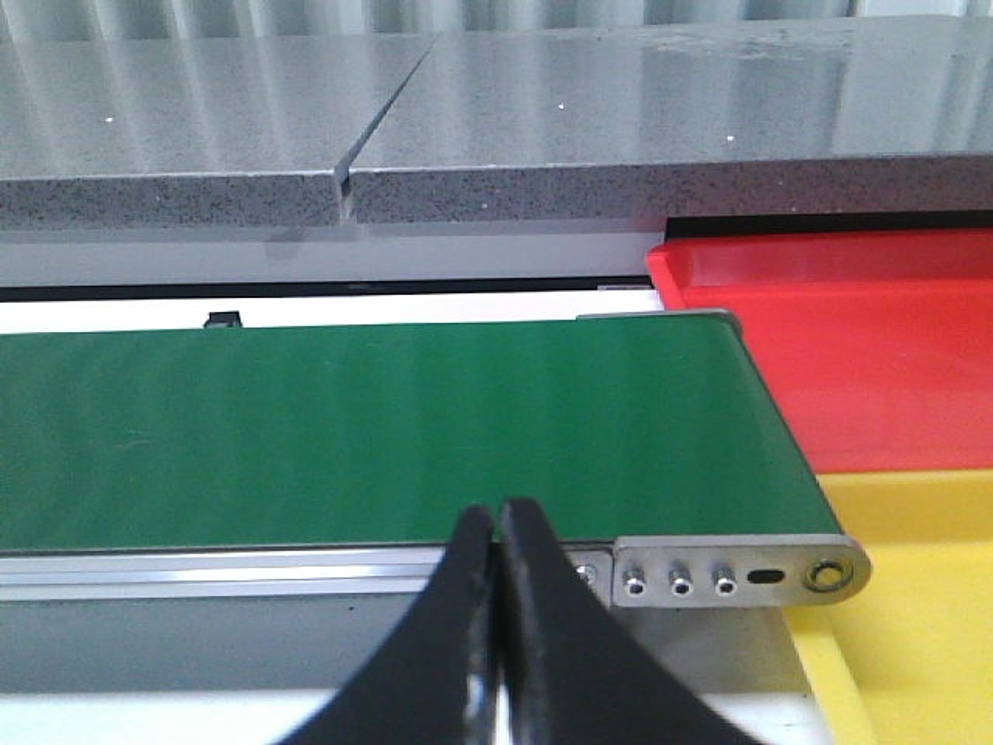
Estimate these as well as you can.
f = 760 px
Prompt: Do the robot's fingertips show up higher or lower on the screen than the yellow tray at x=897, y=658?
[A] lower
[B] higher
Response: B

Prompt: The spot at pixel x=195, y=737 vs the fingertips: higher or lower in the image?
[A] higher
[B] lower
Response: B

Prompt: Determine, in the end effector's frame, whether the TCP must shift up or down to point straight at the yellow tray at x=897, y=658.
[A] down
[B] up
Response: A

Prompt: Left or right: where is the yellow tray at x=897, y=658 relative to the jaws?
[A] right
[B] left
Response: A

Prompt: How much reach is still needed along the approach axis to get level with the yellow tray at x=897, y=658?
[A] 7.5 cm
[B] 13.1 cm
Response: B

